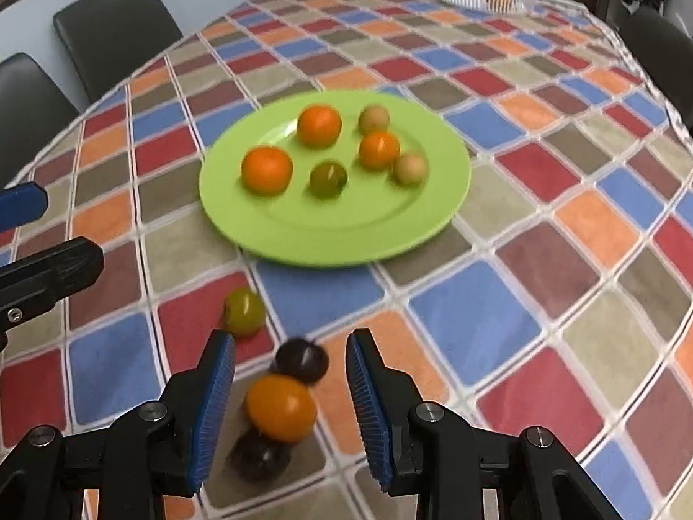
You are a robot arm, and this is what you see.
Q1. Smaller in real life: the green tomato at <244, 311> or the orange fruit at <268, 169>?
A1. the green tomato

Q2. How must the dull olive-green fruit at <327, 180> translate in the camera frame (left/right, up/down, forward/back) to arrive where the plate at <378, 219> is? I need it in centimetres.
A2. right 3.6 centimeters, then down 3.0 centimeters, then back 1.2 centimeters

Q3. Is the green tomato at <244, 311> down or up from the dull olive-green fruit at <327, 180> as it appears in the image?
A3. down

Q4. Tell me whether the orange fruit at <268, 169> is left or right of the plate at <378, 219> in the image.
A4. left

Q5. What camera-frame translation would place the green tomato at <244, 311> exactly where the orange fruit at <268, 169> is (left/right, up/down, forward/back)? I need it in centimetres.
A5. right 1.0 centimeters, then up 9.5 centimeters, then forward 6.9 centimeters

